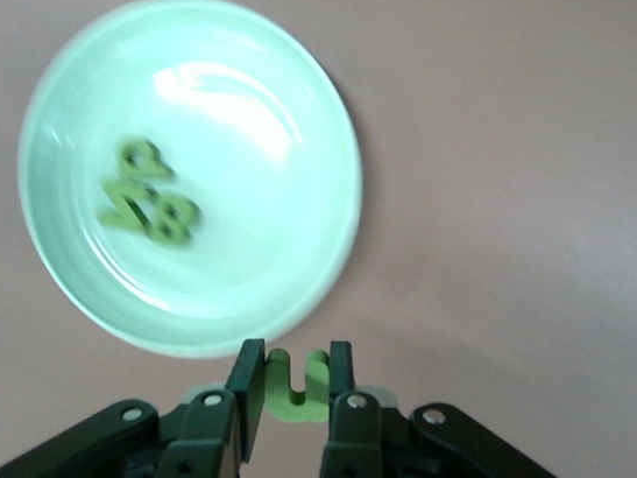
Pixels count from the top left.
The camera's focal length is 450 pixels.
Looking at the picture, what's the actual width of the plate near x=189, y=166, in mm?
205 millimeters
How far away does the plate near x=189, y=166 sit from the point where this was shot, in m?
0.273 meters
